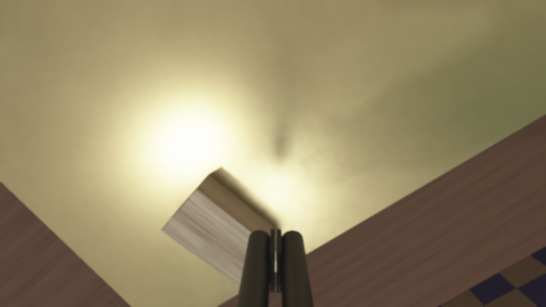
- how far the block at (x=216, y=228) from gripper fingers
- I'd put it at 5.6 centimeters.
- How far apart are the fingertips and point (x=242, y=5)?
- I estimate 13.8 centimeters.
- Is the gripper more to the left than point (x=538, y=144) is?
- yes
